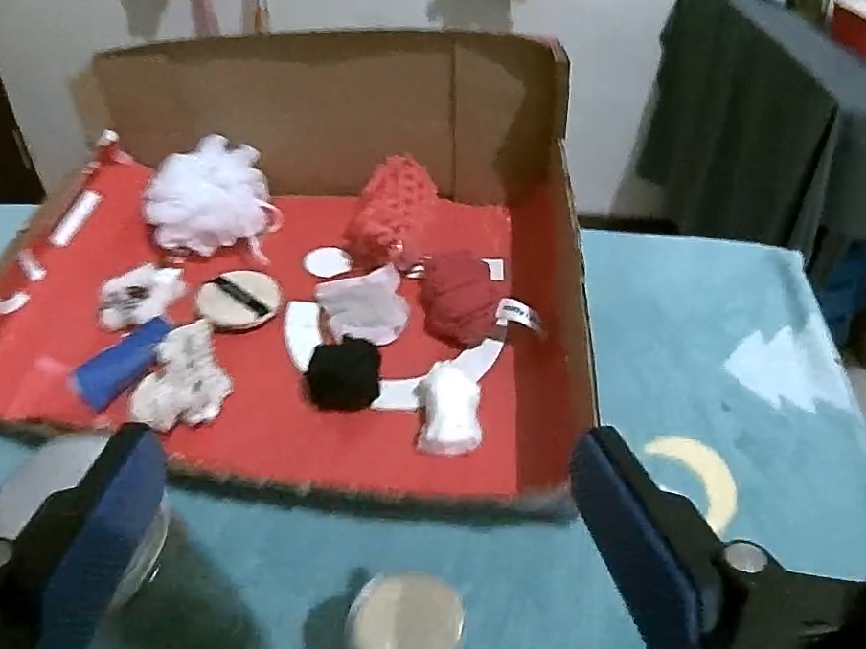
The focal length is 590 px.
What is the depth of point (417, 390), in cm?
32.2
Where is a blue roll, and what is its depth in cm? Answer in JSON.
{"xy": [116, 372], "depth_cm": 32.8}
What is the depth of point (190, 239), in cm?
40.4
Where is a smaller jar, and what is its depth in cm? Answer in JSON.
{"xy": [405, 626], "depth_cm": 16.4}
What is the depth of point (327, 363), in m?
0.302
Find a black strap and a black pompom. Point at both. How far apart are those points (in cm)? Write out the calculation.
Black strap: pixel (239, 297), depth ≈ 36.3 cm
Black pompom: pixel (343, 372), depth ≈ 29.7 cm
Difference across the image ≈ 7.6 cm
Depth difference = 36.3 - 29.7 = 6.6 cm
Total distance = √(difference across the image² + depth difference²) = √(7.6² + 6.6²) = 10.1 cm
